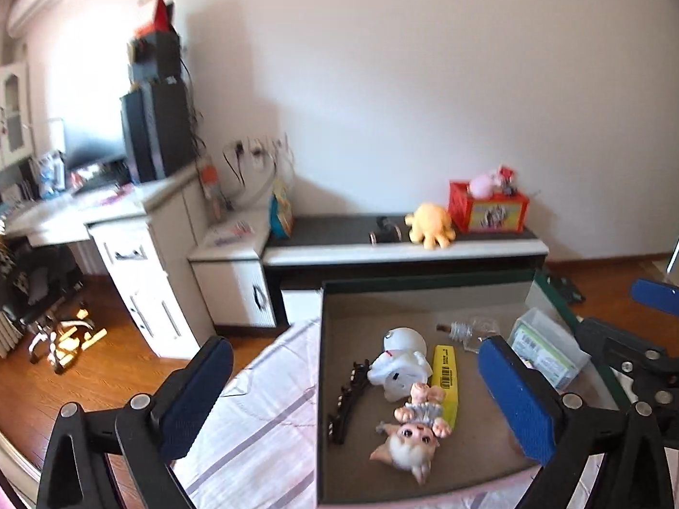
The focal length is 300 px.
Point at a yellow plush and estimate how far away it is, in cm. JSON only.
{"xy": [431, 224], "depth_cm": 110.0}
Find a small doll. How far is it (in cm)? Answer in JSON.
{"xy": [413, 437], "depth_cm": 19.1}
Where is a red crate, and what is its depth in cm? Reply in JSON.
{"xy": [488, 212], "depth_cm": 117.0}
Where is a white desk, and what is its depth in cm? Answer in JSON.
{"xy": [134, 234], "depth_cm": 76.7}
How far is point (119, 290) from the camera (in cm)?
88.5
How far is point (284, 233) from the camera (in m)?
1.191
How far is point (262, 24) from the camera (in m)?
0.920
